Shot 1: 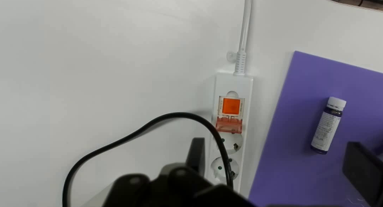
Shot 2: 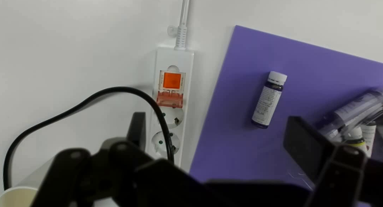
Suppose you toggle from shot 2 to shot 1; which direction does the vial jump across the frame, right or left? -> right
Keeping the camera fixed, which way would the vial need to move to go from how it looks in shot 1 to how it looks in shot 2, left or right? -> left
